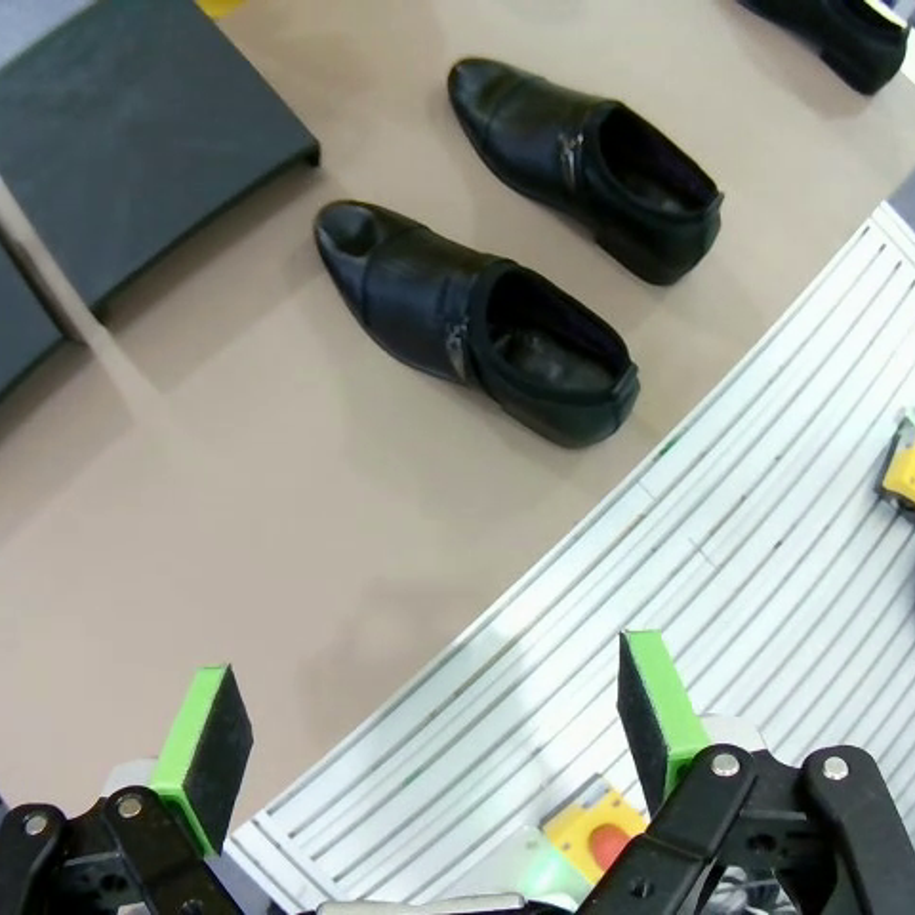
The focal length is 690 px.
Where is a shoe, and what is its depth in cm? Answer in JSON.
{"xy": [469, 319], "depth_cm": 43.0}
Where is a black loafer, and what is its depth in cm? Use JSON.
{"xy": [860, 42], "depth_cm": 52.1}
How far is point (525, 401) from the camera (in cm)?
44.1
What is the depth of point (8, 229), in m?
0.53
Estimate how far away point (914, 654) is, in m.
0.61
